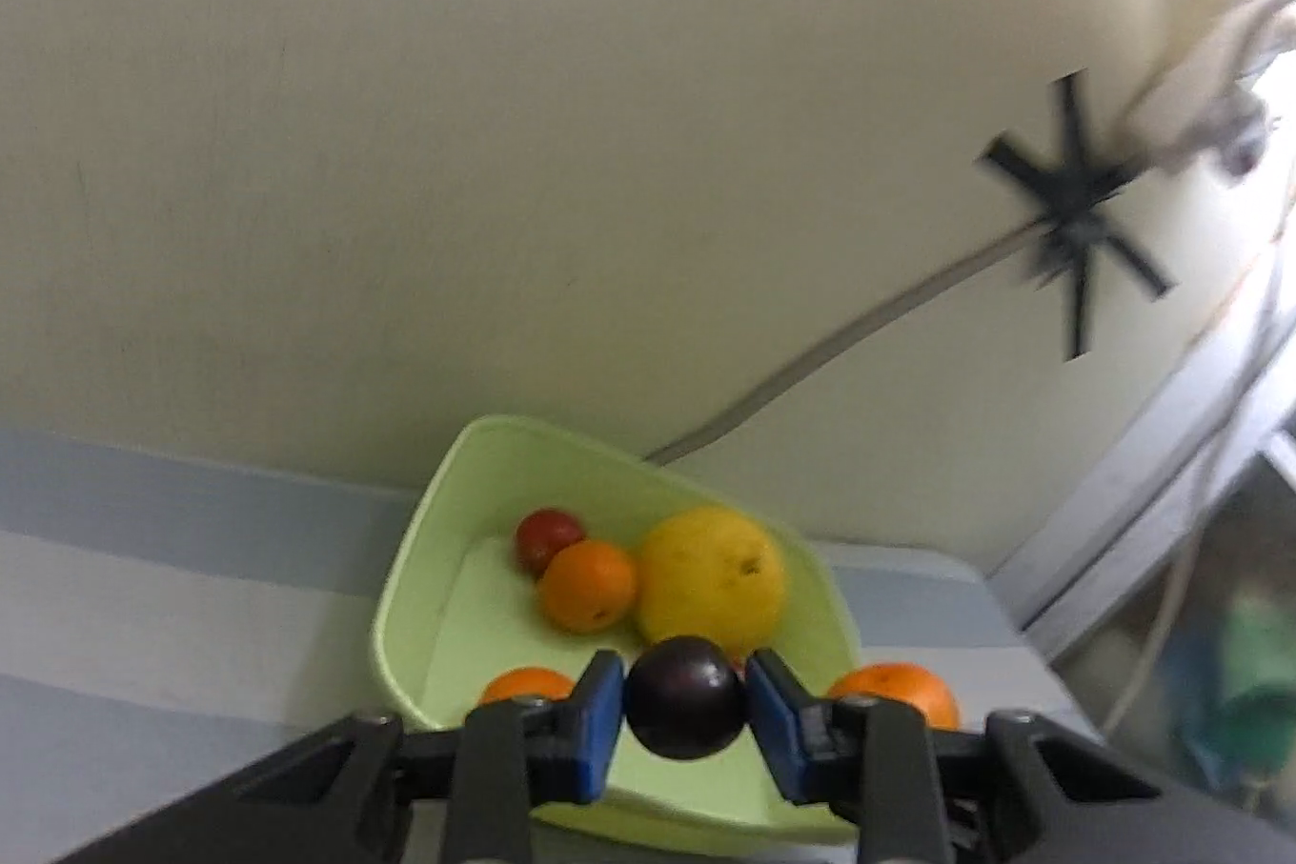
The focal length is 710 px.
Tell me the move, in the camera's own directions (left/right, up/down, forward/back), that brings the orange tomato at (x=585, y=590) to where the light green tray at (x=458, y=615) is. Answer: 5.0 centimetres to the left, 1.1 centimetres down and 0.2 centimetres back
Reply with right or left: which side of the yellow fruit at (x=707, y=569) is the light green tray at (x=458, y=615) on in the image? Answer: left
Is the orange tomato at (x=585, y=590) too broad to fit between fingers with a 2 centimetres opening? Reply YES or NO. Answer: YES
